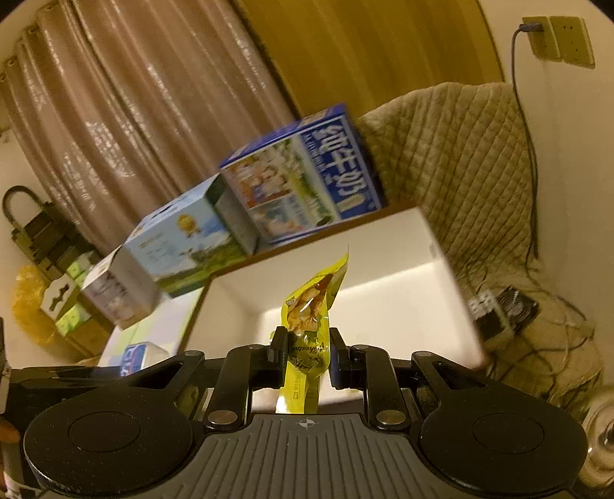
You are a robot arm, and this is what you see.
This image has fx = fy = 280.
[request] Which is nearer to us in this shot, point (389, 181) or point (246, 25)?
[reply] point (389, 181)
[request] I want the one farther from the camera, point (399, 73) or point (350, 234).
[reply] point (399, 73)
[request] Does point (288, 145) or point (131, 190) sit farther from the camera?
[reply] point (131, 190)
